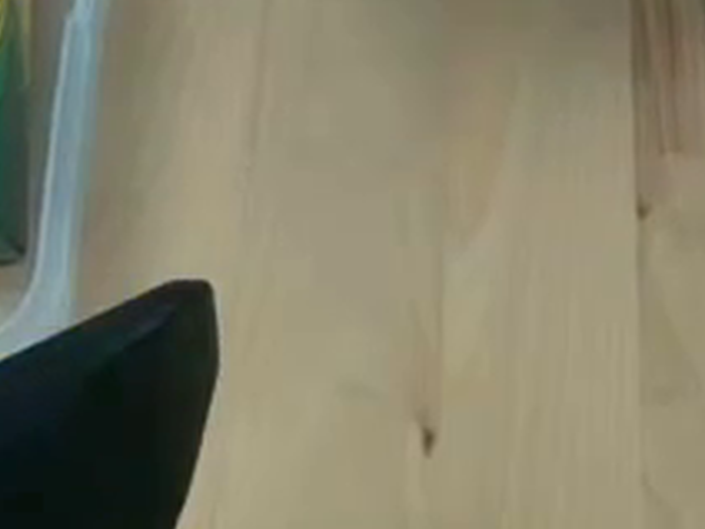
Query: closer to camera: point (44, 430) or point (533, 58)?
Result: point (44, 430)
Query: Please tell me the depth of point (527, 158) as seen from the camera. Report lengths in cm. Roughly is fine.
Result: 26
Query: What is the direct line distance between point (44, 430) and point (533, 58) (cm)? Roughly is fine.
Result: 21
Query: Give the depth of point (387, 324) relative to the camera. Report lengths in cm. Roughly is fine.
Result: 25
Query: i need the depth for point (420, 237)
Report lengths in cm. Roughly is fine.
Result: 26
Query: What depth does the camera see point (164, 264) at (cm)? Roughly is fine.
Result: 26
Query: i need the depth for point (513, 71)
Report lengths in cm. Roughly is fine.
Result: 27
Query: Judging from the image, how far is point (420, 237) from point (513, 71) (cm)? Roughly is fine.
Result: 5
